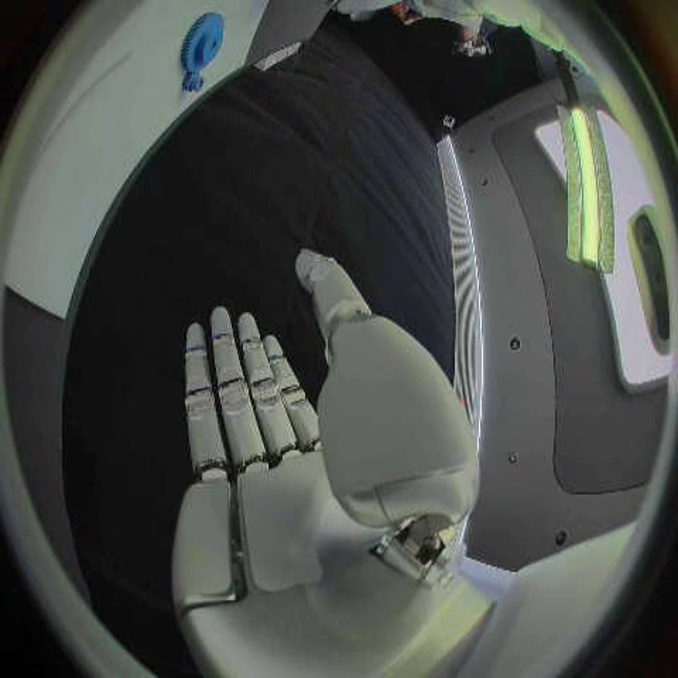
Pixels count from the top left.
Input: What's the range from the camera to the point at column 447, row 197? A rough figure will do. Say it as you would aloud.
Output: one hundred seventy-two centimetres
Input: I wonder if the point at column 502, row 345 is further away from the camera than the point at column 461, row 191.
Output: no
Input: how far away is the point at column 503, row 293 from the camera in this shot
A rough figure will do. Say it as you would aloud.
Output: one hundred twenty-four centimetres
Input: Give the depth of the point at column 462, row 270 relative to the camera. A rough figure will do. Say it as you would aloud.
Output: one hundred fifty-three centimetres
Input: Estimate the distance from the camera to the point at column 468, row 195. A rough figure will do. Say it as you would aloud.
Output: one hundred fifty-six centimetres
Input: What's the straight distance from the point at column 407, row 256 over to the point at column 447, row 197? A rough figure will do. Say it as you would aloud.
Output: one hundred thirty-seven centimetres
